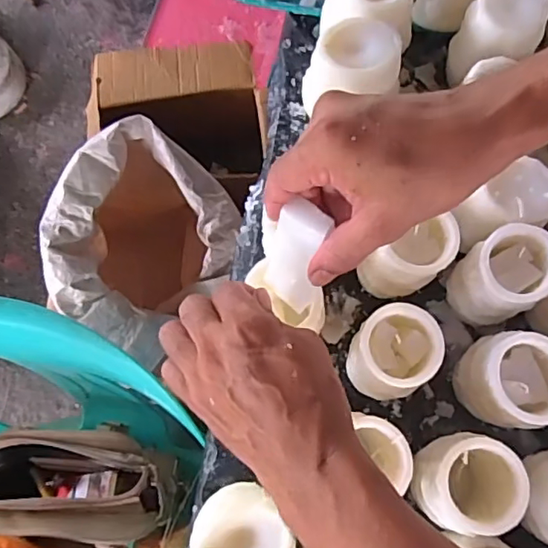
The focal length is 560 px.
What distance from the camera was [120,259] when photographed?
100.8 cm

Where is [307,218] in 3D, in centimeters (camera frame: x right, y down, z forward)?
(2.0, -3.4, 33.6)

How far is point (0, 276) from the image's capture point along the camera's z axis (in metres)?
1.254

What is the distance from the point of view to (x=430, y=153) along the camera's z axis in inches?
11.09

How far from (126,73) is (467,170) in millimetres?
995

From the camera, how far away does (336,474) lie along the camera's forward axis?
11.38 inches

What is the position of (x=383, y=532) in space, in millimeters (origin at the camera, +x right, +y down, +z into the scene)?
(52, 123, 270)

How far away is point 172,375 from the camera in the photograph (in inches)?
14.05

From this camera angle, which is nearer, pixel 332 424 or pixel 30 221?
pixel 332 424

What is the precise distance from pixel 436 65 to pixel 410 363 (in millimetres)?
331

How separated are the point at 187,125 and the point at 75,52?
0.428m

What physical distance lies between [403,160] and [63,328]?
336 millimetres

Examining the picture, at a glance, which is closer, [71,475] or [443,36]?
[443,36]

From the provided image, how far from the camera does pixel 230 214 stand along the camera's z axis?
2.604 feet

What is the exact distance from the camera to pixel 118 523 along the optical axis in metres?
0.671

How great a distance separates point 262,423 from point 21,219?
116.3 centimetres

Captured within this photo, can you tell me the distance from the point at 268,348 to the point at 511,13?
36.4 cm

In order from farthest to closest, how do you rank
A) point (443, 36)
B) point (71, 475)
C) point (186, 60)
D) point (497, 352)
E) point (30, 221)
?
point (30, 221), point (186, 60), point (71, 475), point (443, 36), point (497, 352)

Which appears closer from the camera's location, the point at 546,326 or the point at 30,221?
the point at 546,326

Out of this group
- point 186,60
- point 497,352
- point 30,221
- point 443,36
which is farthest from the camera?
point 30,221

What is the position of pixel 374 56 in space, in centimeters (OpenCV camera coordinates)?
(8.2, -17.7, 44.7)

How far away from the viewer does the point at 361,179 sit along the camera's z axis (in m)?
0.289

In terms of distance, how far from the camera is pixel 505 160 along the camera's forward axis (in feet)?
0.956
